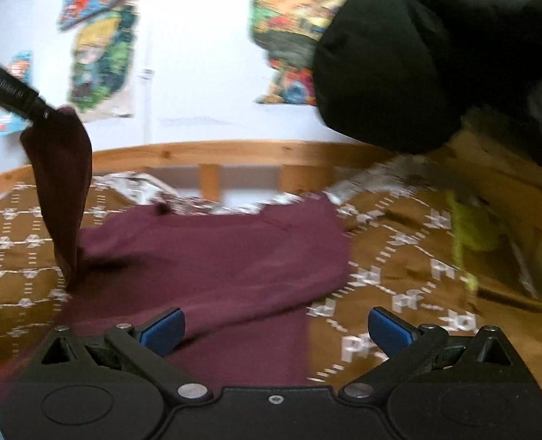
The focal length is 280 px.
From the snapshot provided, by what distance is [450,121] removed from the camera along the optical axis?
0.306 metres

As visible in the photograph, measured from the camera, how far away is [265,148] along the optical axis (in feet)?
2.011

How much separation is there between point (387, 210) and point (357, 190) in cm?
12.4

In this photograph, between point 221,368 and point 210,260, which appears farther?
point 210,260

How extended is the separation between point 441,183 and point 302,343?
353 mm

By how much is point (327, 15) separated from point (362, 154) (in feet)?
1.205

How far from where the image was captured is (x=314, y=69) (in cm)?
38.3

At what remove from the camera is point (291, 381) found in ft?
0.691

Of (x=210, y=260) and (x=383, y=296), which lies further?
(x=210, y=260)

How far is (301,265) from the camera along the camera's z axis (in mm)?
349

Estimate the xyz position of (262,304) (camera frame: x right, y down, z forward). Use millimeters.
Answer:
(-10, 93, 305)

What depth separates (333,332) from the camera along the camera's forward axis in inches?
10.51

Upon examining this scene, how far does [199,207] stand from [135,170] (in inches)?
8.73

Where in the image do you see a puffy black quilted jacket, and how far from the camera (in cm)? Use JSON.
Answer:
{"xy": [406, 55], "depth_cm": 27.0}

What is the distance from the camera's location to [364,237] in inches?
14.60

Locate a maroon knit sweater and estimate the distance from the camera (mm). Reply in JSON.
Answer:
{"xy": [212, 260], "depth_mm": 398}

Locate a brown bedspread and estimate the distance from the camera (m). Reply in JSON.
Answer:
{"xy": [406, 275], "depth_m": 0.296}

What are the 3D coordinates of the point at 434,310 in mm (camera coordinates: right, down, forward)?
(152, 82, 223)

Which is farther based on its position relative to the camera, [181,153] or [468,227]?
[181,153]

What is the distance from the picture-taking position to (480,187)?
15.92 inches
